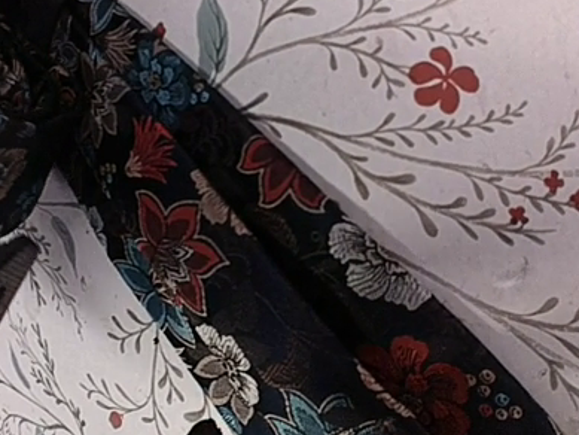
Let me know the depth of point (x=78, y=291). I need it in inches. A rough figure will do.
Roughly 7 in.
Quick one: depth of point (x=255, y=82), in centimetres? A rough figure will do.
Roughly 13 cm.
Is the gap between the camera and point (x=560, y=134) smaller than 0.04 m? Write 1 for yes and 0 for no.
0
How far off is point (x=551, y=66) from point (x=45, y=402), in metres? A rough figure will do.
Roughly 0.26 m.
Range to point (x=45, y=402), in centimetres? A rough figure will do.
Roughly 23 cm.
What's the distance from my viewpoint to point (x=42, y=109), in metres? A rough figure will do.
Roughly 0.14 m.
